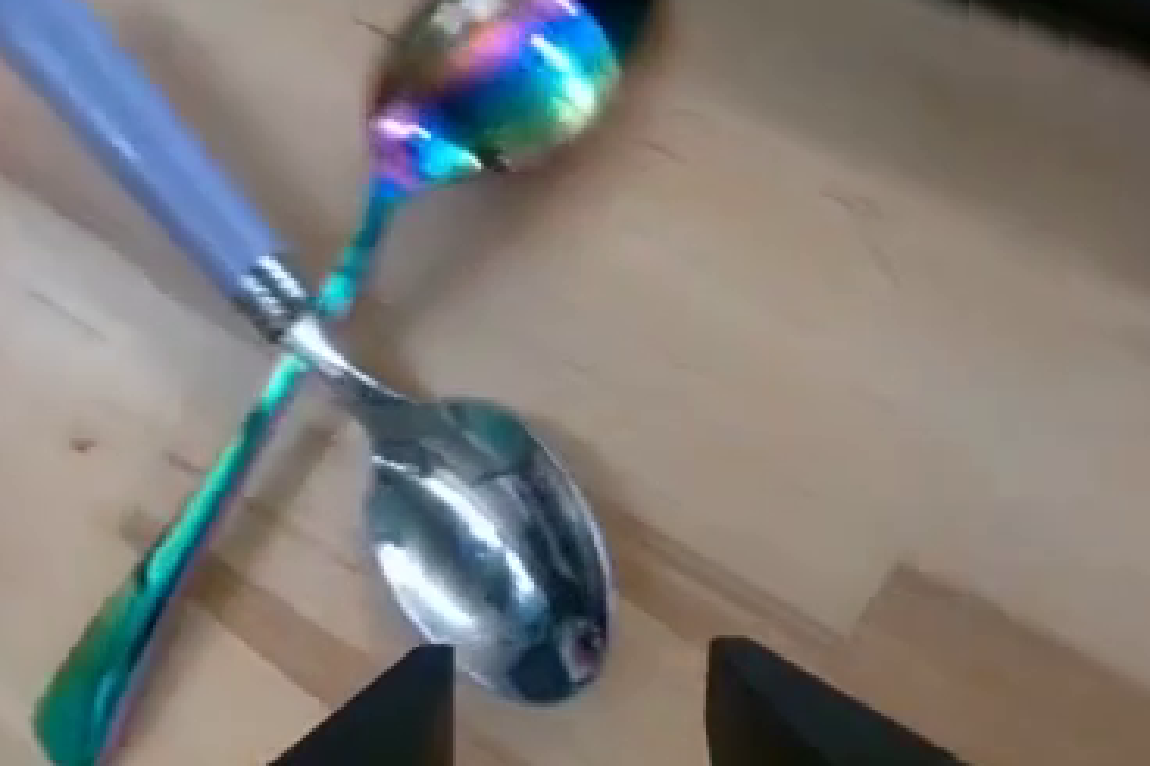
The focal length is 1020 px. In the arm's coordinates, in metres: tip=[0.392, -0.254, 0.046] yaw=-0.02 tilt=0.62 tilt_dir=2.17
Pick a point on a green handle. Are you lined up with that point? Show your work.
Green handle: at (195, 542)
Where the gripper would land if lowered vertically: (678, 671)
Offset right in the picture ~ -0.083 m
Offset up in the picture ~ 0.022 m
Picture right, in the arm's axes = (cos(yaw), sin(yaw)) = (cos(-0.02), sin(-0.02)) = (1.000, -0.020)
Picture up, in the arm's axes = (-sin(yaw), cos(yaw)) = (0.020, 1.000)
Move = offset right * picture right + offset up * picture up = -0.083 * (1.000, -0.020) + 0.022 * (0.020, 1.000) = (-0.083, 0.024) m
Target = tip + move = (0.392, -0.254) + (-0.083, 0.024) = (0.309, -0.230) m
Length of the move = sqrt((-0.083)**2 + 0.024**2) = 0.086 m
Lined up (within 0.02 m)? 0.086 >= 0.02, so no
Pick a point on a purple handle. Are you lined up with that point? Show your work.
Purple handle: at (132, 123)
Where the gripper would land if lowered vertically: (678, 671)
Offset right in the picture ~ -0.082 m
Offset up in the picture ~ 0.090 m
Picture right, in the arm's axes = (cos(yaw), sin(yaw)) = (cos(-0.02), sin(-0.02)) = (1.000, -0.020)
Picture up, in the arm's axes = (-sin(yaw), cos(yaw)) = (0.020, 1.000)
Move = offset right * picture right + offset up * picture up = -0.082 * (1.000, -0.020) + 0.090 * (0.020, 1.000) = (-0.080, 0.092) m
Target = tip + move = (0.392, -0.254) + (-0.080, 0.092) = (0.312, -0.162) m
Length of the move = sqrt((-0.080)**2 + 0.092**2) = 0.122 m
Lined up (within 0.02 m)? 0.122 >= 0.02, so no
